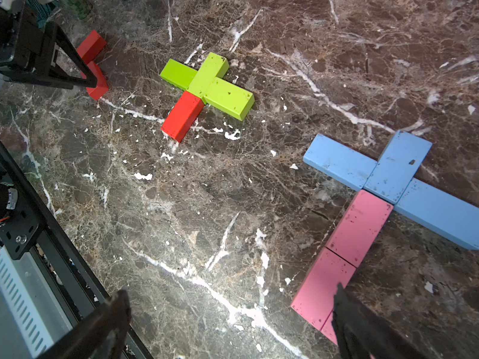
Question: After rotating the image 180 degrees, would the lime green block located at (177,74) be shown higher than the pink block located at (351,240)?
Answer: no

Question: If the pink block located at (351,240) tows the lime green block located at (177,74) behind it, which way is the pair heading in the image, left or right?
Answer: right

Question: If you crop this photo a little at a time from the top edge, which of the pink block located at (351,240) or the lime green block located at (177,74) gets cut off first?
Answer: the lime green block

Question: In a list sorted by decreasing x-coordinate, would an object exactly at the image centre come before or after the pink block located at (351,240)?
Answer: after

